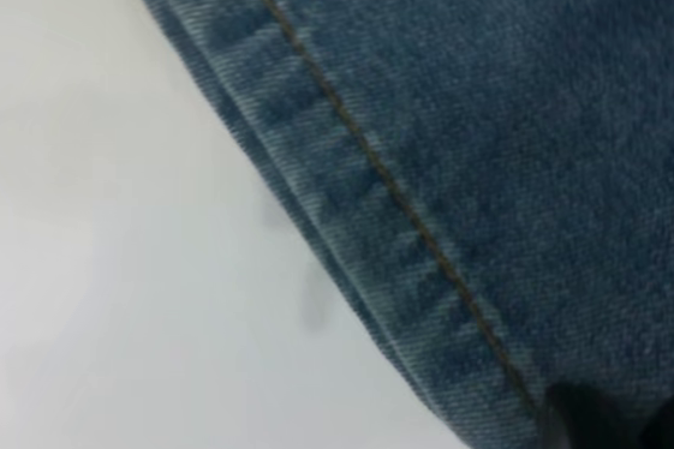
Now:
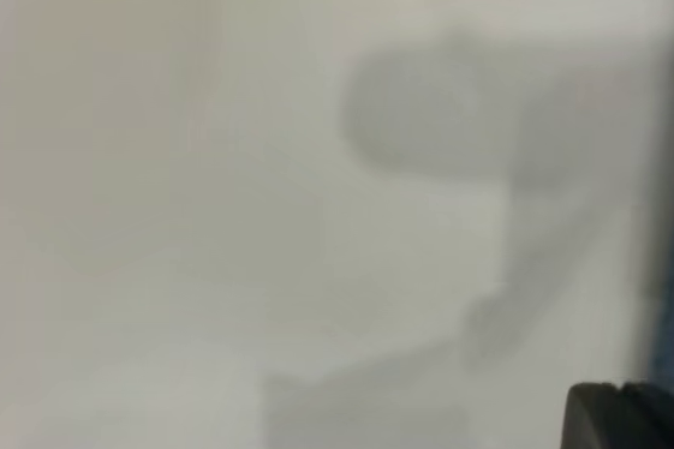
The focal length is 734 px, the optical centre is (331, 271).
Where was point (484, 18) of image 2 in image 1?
out of view
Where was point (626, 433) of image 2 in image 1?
on the gripper
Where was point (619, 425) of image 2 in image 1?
on the gripper
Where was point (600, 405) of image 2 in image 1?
on the gripper
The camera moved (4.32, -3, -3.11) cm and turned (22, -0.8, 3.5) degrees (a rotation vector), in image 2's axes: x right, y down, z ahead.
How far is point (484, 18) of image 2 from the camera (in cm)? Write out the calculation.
Same point in image 1: out of view, so can't triangulate
Depth ≈ 24.6 cm
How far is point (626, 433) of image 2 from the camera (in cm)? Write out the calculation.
Same point in image 1: it moves with the camera, so can't triangulate
Depth ≈ 10.9 cm
